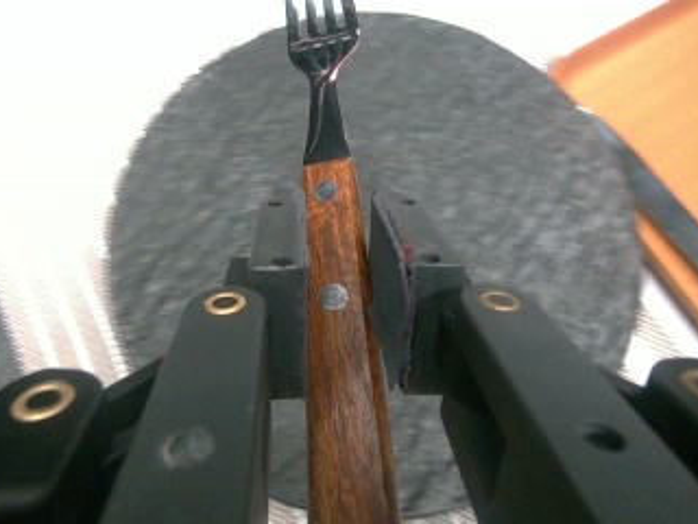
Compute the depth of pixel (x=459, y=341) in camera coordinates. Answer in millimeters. 79
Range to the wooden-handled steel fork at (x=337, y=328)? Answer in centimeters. 10
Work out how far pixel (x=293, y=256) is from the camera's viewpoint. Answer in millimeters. 87
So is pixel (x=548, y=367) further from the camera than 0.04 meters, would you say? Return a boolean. True
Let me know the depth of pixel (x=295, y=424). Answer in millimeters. 153
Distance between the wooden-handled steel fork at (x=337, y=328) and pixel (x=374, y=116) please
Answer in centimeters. 11
